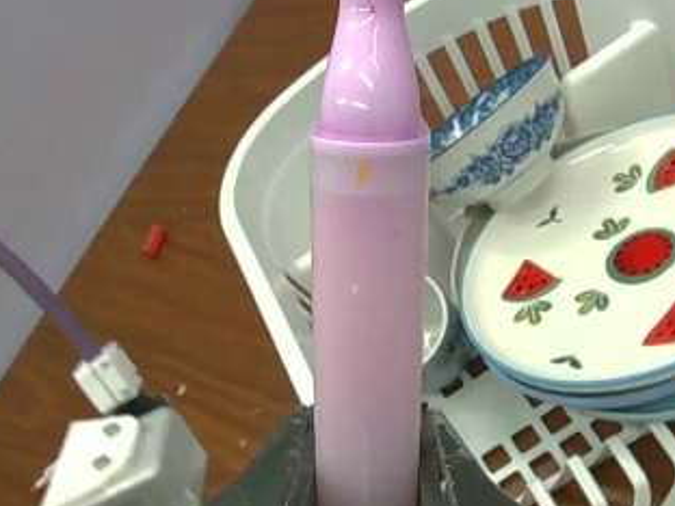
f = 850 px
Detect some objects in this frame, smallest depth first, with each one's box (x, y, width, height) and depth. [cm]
1. blue and white bowl: [431, 54, 134, 156], 47.8 cm
2. white cup: [422, 275, 50, 119], 49.5 cm

